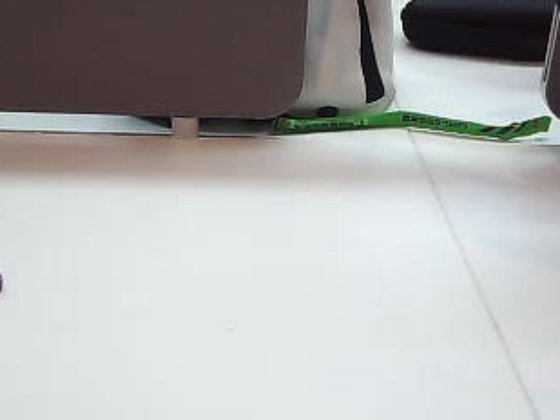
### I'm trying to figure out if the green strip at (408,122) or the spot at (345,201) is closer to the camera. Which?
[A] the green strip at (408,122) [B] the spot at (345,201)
[B]

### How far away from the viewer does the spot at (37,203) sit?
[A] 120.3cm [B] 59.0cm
[B]

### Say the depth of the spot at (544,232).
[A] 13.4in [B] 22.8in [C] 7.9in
[B]

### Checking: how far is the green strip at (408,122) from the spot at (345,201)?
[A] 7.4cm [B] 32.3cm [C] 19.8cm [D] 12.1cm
[C]

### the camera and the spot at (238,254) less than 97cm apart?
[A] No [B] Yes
[B]

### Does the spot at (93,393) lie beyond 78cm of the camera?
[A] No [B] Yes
[A]

